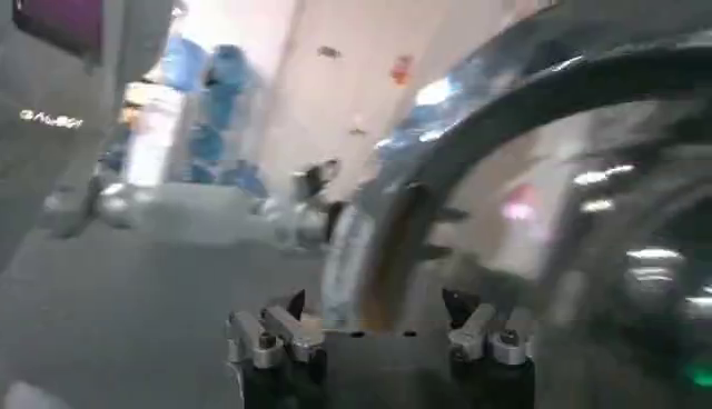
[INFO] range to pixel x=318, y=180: 0.55 metres
